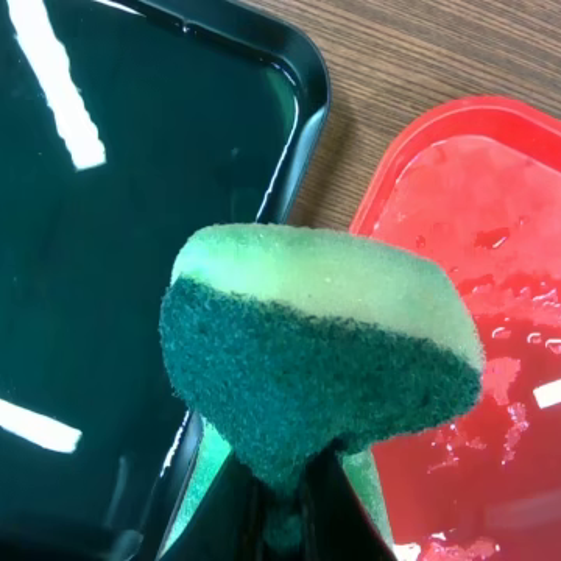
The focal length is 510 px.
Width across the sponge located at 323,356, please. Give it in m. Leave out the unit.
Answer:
0.048
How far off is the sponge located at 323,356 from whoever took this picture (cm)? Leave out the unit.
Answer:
7.3
